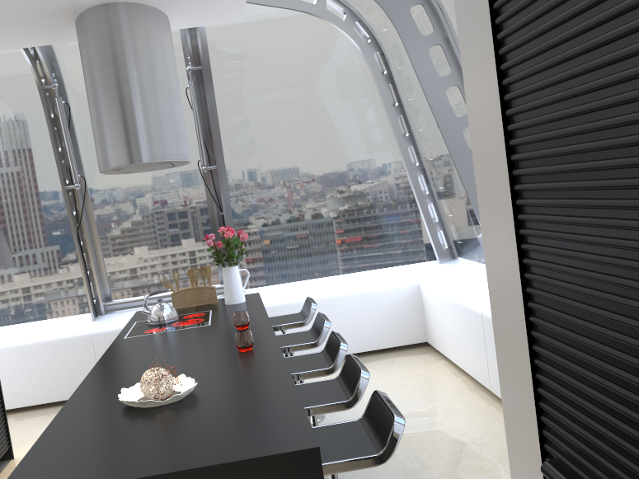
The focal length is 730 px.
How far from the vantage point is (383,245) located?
288 inches

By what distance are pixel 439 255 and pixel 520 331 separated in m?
5.62

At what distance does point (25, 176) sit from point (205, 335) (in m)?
3.12

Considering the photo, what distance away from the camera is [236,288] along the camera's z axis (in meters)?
5.52

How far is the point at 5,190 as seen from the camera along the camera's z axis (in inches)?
257

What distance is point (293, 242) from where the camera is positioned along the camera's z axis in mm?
7143

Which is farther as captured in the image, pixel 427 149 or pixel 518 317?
pixel 427 149

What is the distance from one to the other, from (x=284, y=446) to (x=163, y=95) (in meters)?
2.87

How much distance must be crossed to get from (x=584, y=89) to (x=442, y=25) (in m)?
3.98

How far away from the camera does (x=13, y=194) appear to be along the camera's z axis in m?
6.55

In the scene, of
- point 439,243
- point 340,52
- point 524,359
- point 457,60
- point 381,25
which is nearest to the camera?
point 524,359

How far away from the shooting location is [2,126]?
6.34 m

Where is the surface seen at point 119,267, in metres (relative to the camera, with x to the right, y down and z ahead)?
(-1.92, 0.27, 6.94)

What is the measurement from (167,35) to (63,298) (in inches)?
128

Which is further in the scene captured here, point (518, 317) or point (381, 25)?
point (381, 25)

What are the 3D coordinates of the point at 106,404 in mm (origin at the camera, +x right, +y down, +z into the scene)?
(-912, 707, 3095)

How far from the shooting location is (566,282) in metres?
1.35

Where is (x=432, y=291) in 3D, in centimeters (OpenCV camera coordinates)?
(99, 46, 645)

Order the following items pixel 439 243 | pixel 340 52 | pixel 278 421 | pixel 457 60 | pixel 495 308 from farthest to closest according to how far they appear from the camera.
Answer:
pixel 439 243 > pixel 340 52 > pixel 457 60 > pixel 278 421 > pixel 495 308

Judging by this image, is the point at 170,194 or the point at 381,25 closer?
the point at 381,25

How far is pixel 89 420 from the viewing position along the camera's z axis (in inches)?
114

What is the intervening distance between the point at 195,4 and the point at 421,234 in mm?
3542

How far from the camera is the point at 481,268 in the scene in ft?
21.4
